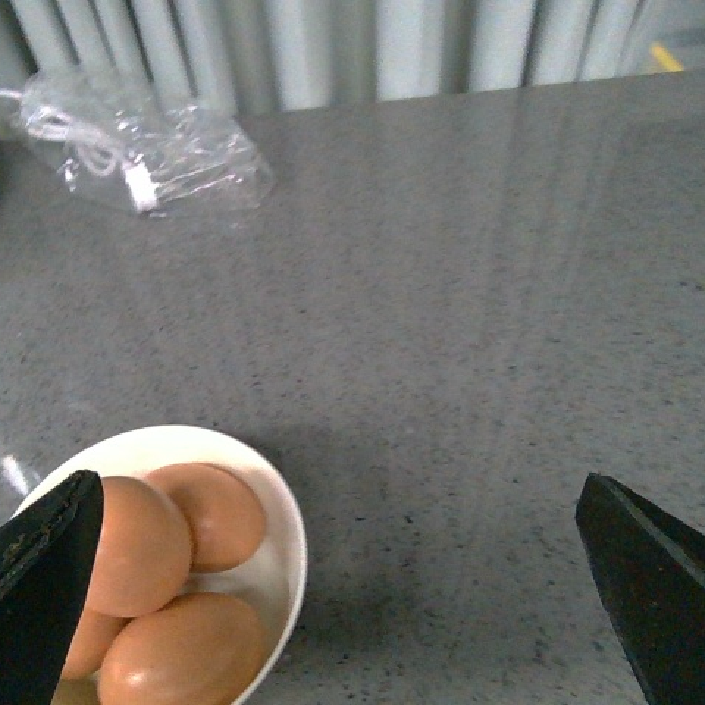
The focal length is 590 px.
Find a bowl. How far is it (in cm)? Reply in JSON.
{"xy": [269, 580], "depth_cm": 23.6}
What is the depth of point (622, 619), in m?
0.090
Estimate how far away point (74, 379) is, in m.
0.345
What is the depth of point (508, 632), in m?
0.224
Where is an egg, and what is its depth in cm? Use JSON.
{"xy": [197, 652], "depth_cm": 19.1}
